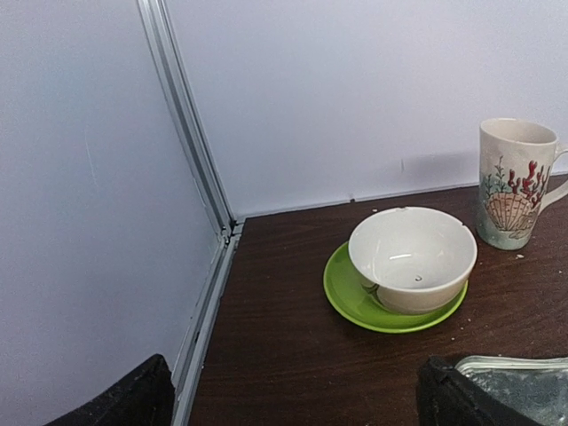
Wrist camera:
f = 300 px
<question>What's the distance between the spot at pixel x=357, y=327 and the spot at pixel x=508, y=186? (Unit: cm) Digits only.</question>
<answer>21.4</answer>
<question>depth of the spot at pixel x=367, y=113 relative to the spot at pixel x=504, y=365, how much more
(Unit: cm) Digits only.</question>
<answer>23.2</answer>
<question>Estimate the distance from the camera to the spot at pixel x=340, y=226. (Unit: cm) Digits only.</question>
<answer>41.3</answer>
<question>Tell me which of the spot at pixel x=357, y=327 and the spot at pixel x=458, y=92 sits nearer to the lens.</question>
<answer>spot at pixel x=357, y=327</answer>
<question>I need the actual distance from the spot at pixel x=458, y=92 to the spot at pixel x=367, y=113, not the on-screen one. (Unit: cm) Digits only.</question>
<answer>15.1</answer>
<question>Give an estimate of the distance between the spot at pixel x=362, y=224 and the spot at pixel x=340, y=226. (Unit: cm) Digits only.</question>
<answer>12.5</answer>
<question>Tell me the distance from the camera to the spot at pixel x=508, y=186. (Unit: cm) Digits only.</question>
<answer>25.5</answer>
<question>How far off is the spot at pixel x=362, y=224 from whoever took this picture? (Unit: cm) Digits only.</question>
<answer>28.8</answer>
